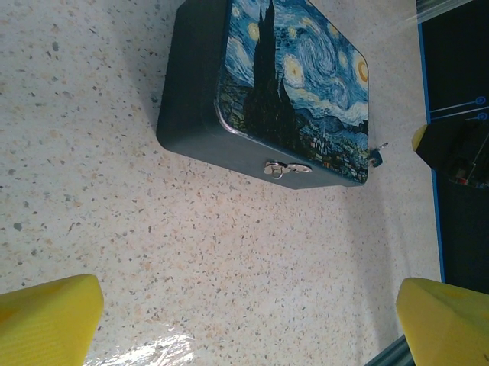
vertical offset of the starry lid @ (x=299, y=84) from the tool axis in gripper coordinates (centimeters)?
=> up: 4.0 cm
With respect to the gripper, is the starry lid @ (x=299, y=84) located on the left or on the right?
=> right
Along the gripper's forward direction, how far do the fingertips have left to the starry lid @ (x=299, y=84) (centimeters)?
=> 15.0 cm
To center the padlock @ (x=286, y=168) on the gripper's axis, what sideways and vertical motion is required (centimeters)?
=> right: 2.8 cm, down: 2.0 cm
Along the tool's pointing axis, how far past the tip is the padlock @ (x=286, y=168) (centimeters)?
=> 13.9 cm
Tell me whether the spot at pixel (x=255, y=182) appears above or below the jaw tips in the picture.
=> above
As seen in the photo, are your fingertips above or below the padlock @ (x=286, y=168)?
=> below
